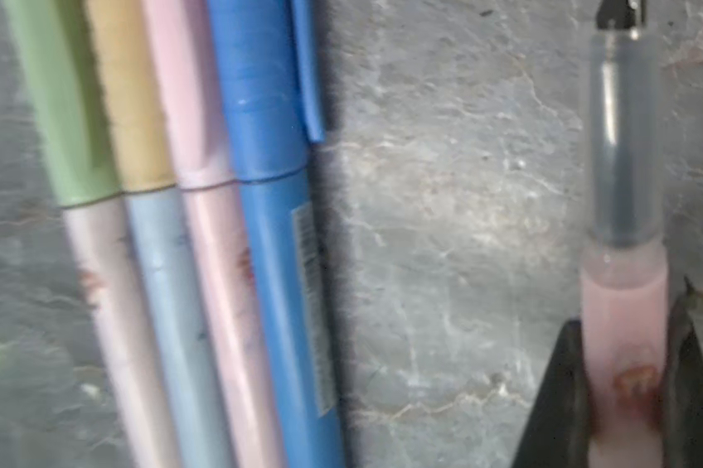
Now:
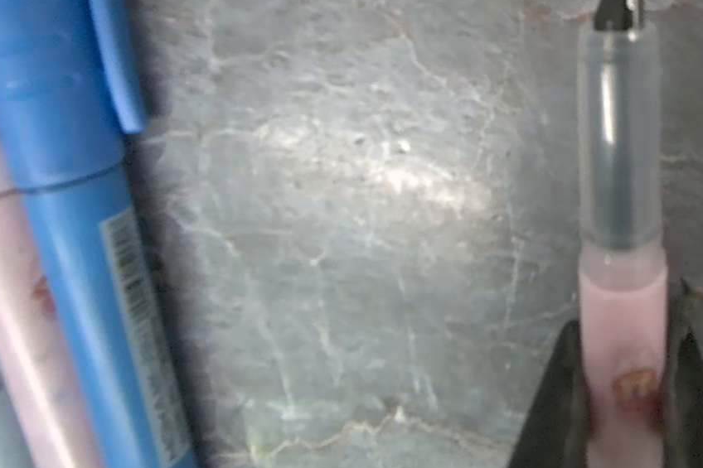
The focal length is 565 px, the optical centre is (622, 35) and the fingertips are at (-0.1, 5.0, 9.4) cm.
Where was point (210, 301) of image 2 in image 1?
[359, 282]
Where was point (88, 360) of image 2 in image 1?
[272, 320]
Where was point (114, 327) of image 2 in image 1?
[293, 295]
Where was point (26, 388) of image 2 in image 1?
[224, 338]
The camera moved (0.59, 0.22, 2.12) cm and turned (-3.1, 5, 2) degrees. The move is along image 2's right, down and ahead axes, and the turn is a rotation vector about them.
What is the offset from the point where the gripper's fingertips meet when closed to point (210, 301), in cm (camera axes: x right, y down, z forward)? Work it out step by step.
Match in image 1: (359, 282)
Lens distortion: small
Corrected for the turn = (359, 282) rotated by (3.1, -5, -2) degrees = (312, 267)
Disparity in x = 312 - 210 = 102 px
Pixels from centre = 312 - 622 = -310 px
Depth = (focal length * move right - pixels from centre * move ahead) / disparity = (565 * 0.59 - (-310) * 2.12) / 102 = (333.35 - (-657.2)) / 102 = 990.55 / 102 = 9.7 cm
Right of the camera: about -7.1 cm
Down from the camera: about 4.3 cm
From the fingertips = (right, down, depth) - fingertips = (-7.1, 4.3, 9.7) - (-0.1, 5.0, 9.4) = (-7.0, -0.7, 0.3) cm
If I closed now, would that point be between the fingertips? no
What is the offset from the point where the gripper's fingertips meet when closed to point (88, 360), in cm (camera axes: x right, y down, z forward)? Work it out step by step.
Match in image 1: (272, 320)
Lens distortion: small
Corrected for the turn = (272, 320) rotated by (3.1, -5, -2) degrees = (221, 311)
Disparity in x = 221 - 88 = 133 px
Pixels from centre = 221 - 622 = -401 px
Depth = (focal length * move right - pixels from centre * move ahead) / disparity = (565 * 0.59 - (-401) * 2.12) / 133 = (333.35 - (-850.12)) / 133 = 1183.47 / 133 = 8.9 cm
Right of the camera: about -8.4 cm
Down from the camera: about 4.8 cm
From the fingertips = (right, down, depth) - fingertips = (-8.4, 4.8, 8.9) - (-0.1, 5.0, 9.4) = (-8.3, -0.2, -0.5) cm
If I closed now, would that point be between the fingertips? no
